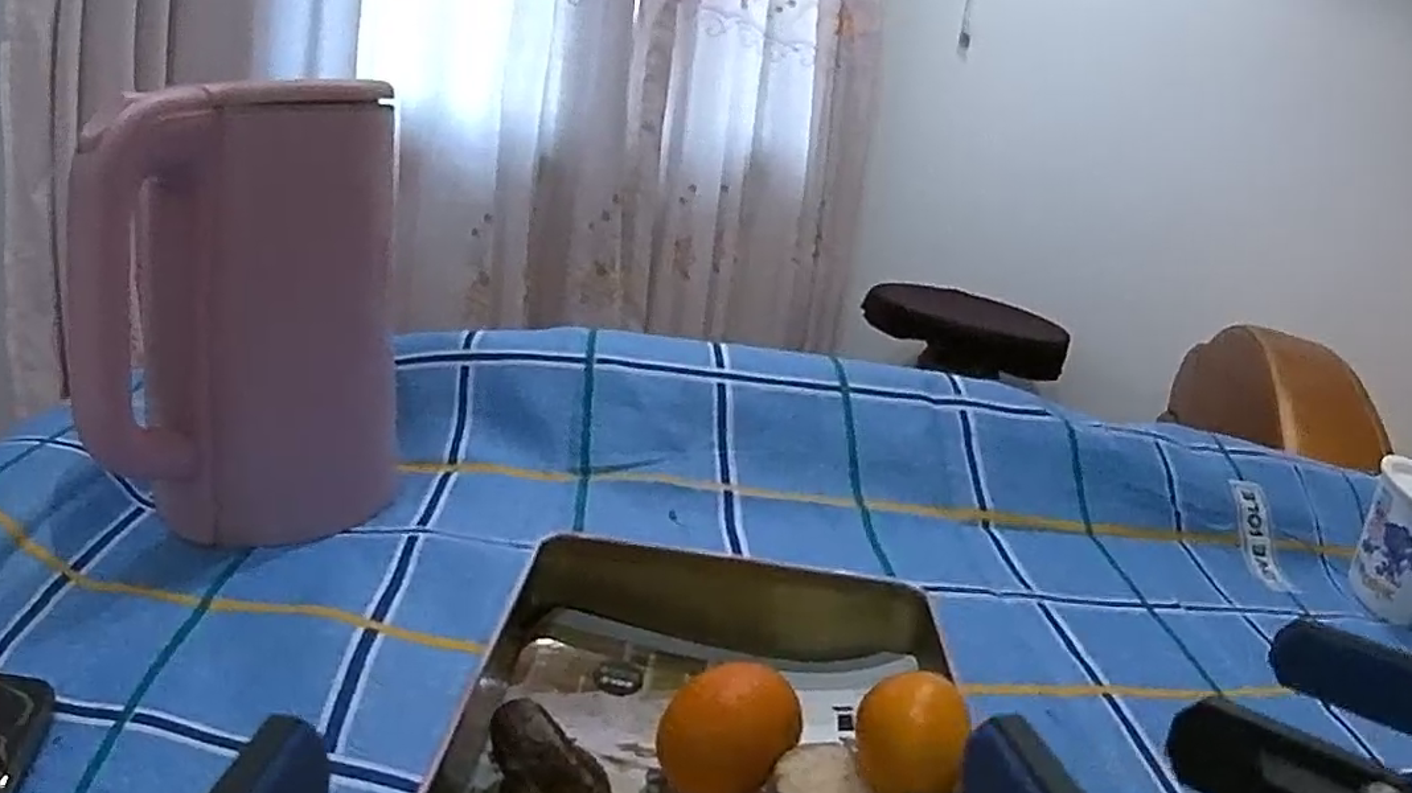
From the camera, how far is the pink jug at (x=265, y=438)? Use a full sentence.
From the viewpoint of this photo, the pink jug at (x=265, y=438) is 0.336 metres away.
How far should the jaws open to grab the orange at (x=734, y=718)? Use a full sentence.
In reality, the orange at (x=734, y=718) is 0.047 metres wide.
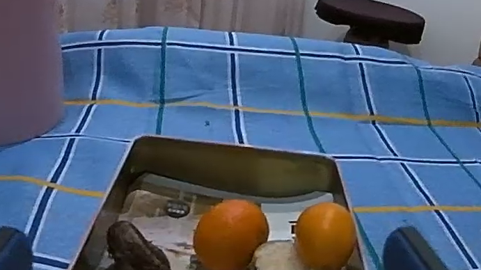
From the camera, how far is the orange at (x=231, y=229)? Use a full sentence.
From the viewpoint of this photo, the orange at (x=231, y=229) is 0.232 metres away.
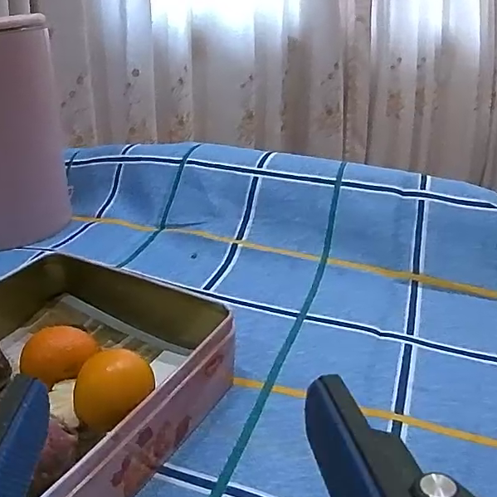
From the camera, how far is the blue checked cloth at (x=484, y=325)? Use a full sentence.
From the viewpoint of this photo, the blue checked cloth at (x=484, y=325) is 0.315 metres away.
